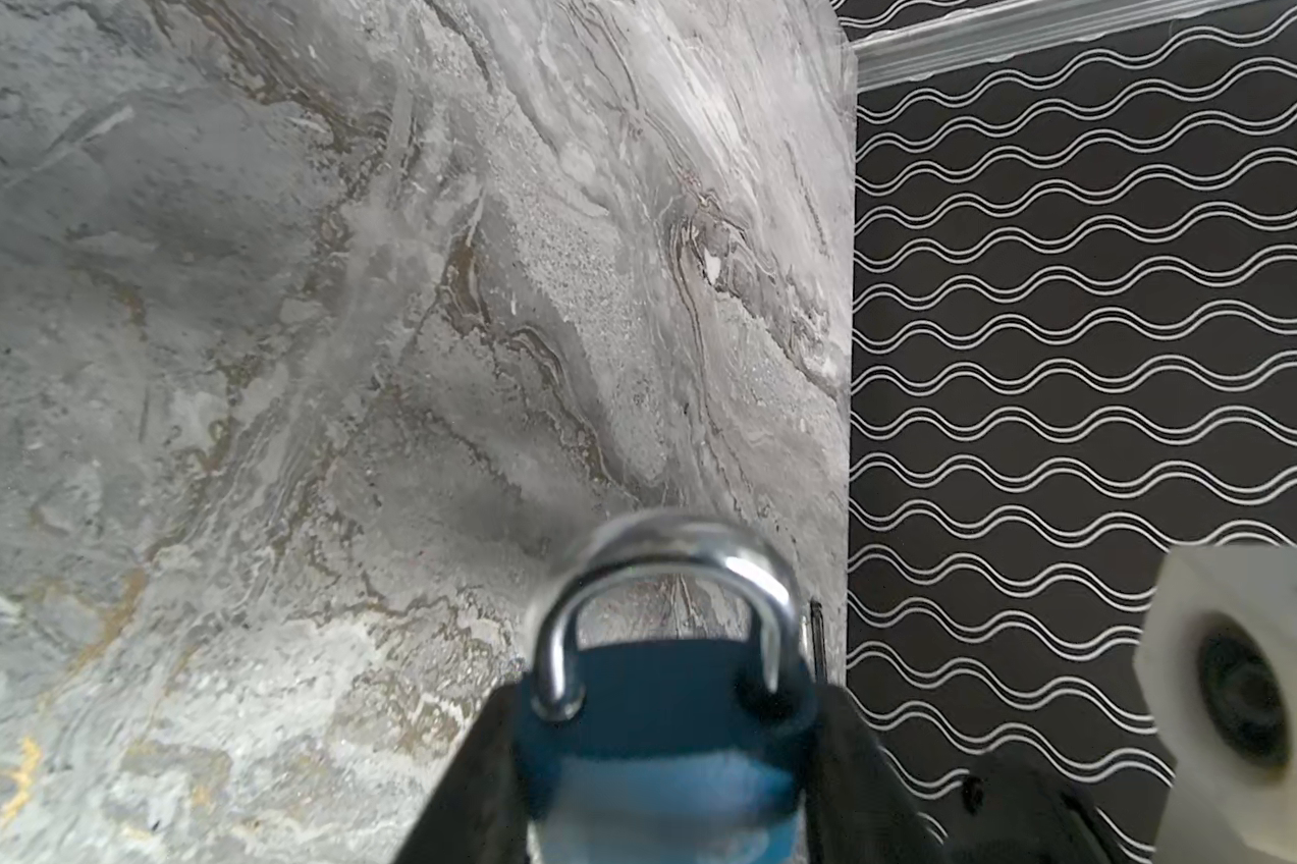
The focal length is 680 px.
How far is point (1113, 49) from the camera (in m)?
0.651
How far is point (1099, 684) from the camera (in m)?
0.540
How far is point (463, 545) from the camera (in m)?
0.235
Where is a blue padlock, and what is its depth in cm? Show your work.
Location: (662, 732)
Edge pixels: (521, 688), (815, 720)
Apparent size = √((815 − 521)² + (720 − 688)²) = 296 px
Actual size ≈ 3.6 cm
Distance from the camera = focal length × actual size ÷ apparent size = 680 × 3.6 ÷ 296 = 8.3 cm
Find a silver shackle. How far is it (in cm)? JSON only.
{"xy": [662, 541], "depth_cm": 7.5}
